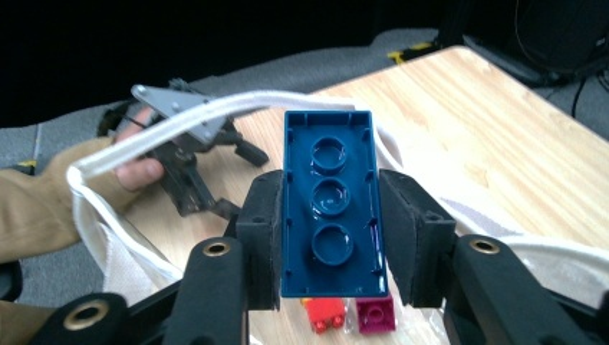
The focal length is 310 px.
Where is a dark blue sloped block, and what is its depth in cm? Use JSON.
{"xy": [331, 224], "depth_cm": 8.4}
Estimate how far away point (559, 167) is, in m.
0.377
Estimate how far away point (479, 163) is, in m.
0.386
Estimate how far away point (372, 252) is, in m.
0.085
